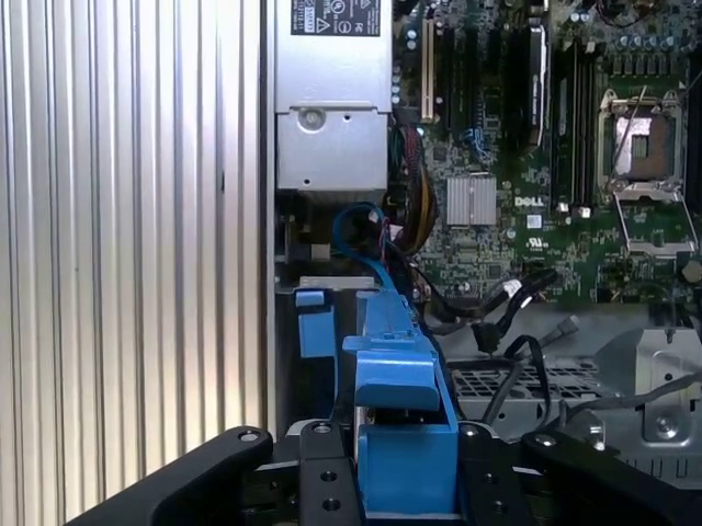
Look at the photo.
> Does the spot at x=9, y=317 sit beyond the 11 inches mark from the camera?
Yes
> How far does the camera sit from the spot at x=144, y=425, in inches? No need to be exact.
Approx. 17 inches
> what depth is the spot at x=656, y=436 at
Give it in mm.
Approx. 319 millimetres
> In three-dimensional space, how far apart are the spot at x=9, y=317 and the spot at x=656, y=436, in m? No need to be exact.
Approx. 0.58 metres
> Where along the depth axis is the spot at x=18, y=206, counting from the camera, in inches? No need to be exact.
Approx. 16 inches
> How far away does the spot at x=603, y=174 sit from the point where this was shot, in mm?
Approx. 386 millimetres
